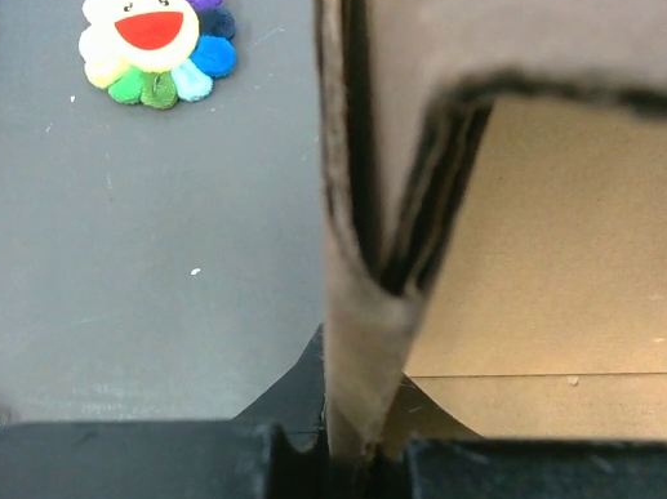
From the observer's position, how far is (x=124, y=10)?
0.763 ft

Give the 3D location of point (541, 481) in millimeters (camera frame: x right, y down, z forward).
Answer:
(13, 15, 31)

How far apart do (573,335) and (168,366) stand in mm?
155

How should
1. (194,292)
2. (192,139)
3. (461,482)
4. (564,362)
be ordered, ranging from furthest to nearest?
(192,139) → (194,292) → (564,362) → (461,482)

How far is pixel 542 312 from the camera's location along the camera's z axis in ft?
0.495

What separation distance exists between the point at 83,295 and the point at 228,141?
0.093m

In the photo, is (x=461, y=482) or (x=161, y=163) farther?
(x=161, y=163)

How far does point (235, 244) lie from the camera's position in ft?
0.725

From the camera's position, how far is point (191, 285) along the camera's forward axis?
0.216 metres

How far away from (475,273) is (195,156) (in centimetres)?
15.1

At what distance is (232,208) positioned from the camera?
0.226 m

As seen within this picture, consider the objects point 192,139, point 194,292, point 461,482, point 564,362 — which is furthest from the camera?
point 192,139

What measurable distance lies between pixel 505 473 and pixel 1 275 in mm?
243

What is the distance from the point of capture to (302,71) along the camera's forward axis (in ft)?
0.804

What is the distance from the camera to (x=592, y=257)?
0.126 metres

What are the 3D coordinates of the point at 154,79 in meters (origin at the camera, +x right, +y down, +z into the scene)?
(-0.081, -0.077, 0.232)

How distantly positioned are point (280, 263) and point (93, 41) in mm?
133

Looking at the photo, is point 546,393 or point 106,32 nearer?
point 546,393

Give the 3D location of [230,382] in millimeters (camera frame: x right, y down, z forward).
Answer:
(-42, 54, 204)

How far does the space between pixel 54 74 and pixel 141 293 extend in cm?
12.0

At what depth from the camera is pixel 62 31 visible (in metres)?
0.254

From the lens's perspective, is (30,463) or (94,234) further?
(94,234)

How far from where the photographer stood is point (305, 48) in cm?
24.9
